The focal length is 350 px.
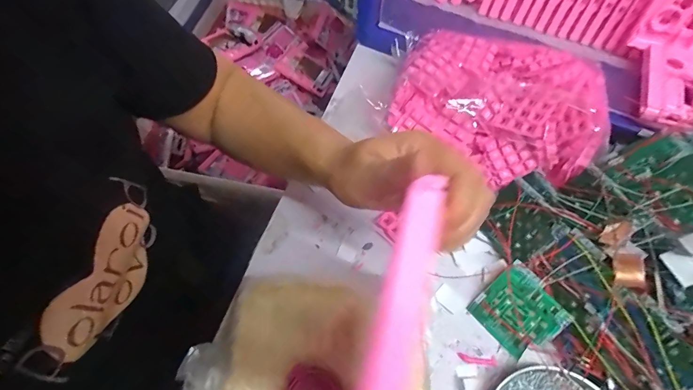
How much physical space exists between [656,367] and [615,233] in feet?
0.370

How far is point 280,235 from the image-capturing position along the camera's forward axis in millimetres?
403

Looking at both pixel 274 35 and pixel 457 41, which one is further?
pixel 274 35

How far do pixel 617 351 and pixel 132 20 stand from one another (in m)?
0.525

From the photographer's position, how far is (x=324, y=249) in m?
0.400

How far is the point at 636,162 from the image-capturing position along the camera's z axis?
354mm

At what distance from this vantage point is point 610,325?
317 mm

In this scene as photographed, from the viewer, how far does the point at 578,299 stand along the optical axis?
33.3 cm

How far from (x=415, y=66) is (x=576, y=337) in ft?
1.094

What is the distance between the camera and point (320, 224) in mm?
413

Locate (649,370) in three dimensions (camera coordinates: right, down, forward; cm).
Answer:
(25.6, 14.8, 29.9)

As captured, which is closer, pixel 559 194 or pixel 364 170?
pixel 364 170

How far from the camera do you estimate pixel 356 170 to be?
0.755 ft

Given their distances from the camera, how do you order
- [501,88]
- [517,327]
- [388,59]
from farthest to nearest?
[388,59] > [501,88] > [517,327]

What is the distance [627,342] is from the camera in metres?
0.309

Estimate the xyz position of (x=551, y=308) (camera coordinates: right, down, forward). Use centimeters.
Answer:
(20.0, 11.1, 34.6)

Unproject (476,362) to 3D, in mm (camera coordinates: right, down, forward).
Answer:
(128, 164, 347)

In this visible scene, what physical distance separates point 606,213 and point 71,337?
0.437 metres

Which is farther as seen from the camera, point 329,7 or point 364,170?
point 329,7

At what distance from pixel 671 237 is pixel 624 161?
0.301 feet

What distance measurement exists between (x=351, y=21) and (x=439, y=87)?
907 mm

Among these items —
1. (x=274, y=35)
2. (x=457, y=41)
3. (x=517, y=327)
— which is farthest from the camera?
(x=274, y=35)

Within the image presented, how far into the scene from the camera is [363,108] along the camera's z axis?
0.511 m
